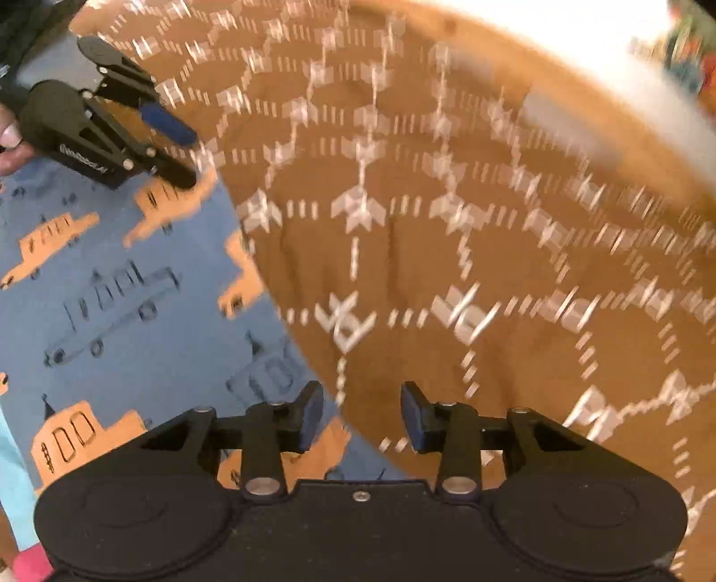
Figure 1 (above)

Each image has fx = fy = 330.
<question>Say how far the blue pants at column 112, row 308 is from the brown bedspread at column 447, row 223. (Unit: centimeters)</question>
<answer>roughly 22.5 cm</answer>
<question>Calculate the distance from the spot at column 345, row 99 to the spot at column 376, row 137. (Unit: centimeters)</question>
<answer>roughly 6.8 cm</answer>
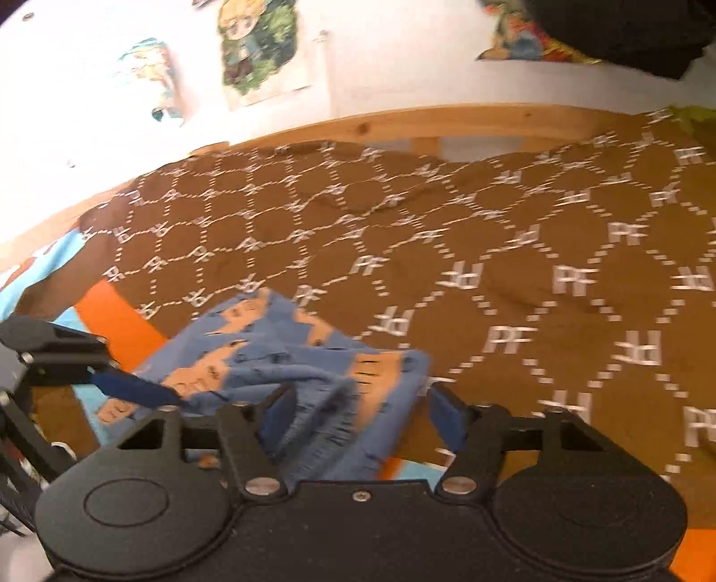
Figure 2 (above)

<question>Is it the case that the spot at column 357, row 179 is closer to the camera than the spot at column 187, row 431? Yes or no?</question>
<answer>no</answer>
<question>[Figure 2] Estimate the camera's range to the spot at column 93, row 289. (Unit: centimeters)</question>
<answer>roughly 35.2 cm</answer>
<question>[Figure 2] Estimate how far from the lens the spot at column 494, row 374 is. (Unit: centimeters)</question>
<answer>roughly 20.9 cm</answer>
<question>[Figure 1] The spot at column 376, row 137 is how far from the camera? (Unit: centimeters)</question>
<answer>roughly 28.0 cm</answer>
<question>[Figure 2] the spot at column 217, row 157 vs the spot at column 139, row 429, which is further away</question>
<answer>the spot at column 217, row 157</answer>
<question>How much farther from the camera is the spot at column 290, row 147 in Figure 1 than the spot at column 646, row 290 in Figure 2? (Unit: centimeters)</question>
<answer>8.9 cm</answer>
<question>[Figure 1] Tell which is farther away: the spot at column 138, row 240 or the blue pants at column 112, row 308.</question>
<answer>the spot at column 138, row 240</answer>
